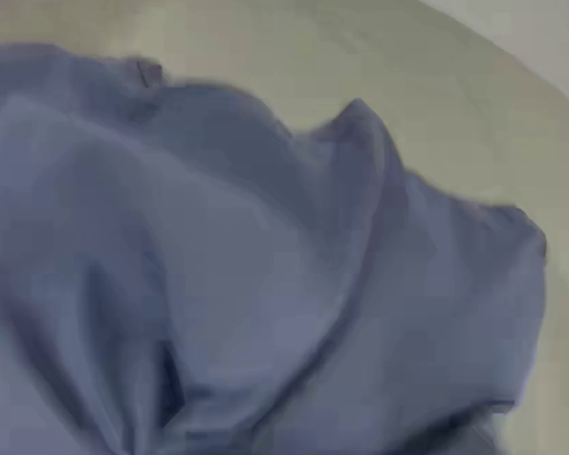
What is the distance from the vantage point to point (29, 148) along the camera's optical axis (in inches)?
5.61

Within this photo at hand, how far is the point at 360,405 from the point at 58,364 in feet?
0.356

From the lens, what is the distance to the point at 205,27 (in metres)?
0.336

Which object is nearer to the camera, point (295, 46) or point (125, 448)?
point (125, 448)

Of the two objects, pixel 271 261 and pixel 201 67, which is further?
pixel 201 67

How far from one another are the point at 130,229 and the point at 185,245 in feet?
0.070

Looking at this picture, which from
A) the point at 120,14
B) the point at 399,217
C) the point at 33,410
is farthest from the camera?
the point at 120,14

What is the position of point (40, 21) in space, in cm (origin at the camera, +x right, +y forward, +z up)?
(-20.4, 29.6, 21.2)

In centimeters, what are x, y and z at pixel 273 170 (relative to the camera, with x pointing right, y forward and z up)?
(-0.4, 18.4, 2.6)

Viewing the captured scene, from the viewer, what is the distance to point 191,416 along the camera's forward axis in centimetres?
10.6

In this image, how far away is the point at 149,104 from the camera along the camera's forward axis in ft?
0.649

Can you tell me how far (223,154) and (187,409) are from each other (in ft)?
0.380

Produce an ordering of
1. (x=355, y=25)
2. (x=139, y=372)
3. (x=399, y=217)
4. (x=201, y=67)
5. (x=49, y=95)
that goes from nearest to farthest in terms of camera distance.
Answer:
(x=139, y=372), (x=49, y=95), (x=399, y=217), (x=201, y=67), (x=355, y=25)

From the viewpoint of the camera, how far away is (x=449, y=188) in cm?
26.4

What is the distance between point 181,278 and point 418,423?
11.2cm

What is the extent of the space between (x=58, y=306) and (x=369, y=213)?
141 millimetres

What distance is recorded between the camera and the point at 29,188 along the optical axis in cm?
13.3

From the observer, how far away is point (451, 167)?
0.286m

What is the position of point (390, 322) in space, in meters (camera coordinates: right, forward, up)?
(0.047, 0.165, -0.038)

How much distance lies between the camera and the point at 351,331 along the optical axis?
6.04 inches

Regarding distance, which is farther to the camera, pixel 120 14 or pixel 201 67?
pixel 120 14

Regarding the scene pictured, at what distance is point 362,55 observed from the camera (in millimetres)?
387

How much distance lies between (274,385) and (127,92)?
0.553 feet
